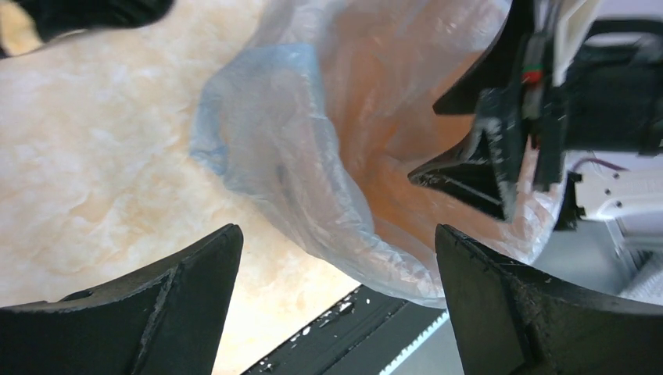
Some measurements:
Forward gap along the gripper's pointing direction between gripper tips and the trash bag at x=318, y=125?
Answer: approx. 6.2 centimetres
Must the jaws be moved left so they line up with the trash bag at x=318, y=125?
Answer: yes
